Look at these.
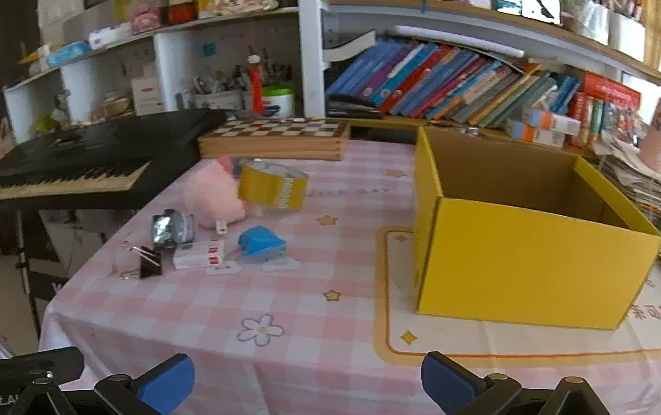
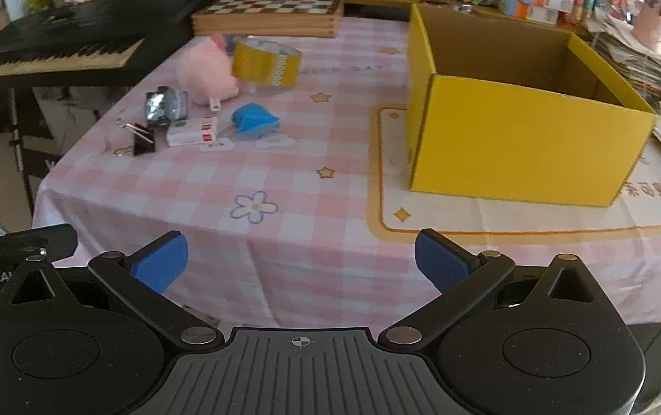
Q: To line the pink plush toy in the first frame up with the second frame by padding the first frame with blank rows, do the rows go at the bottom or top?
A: bottom
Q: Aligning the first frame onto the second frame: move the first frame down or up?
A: up
